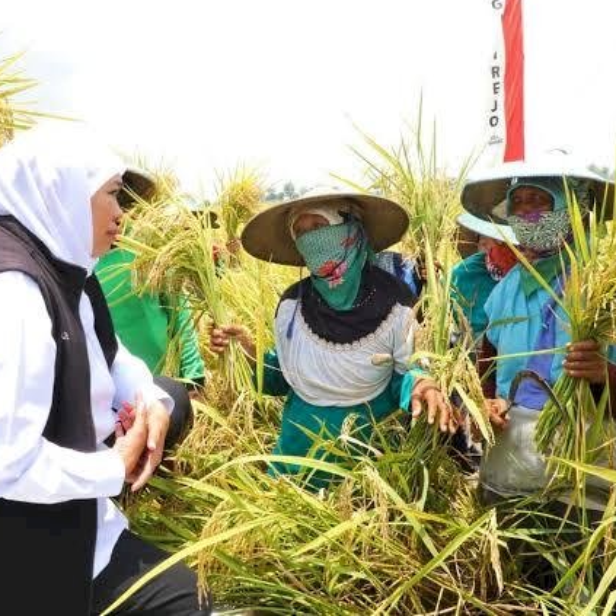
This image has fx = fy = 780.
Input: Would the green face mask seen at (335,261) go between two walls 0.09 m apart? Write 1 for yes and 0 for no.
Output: 0
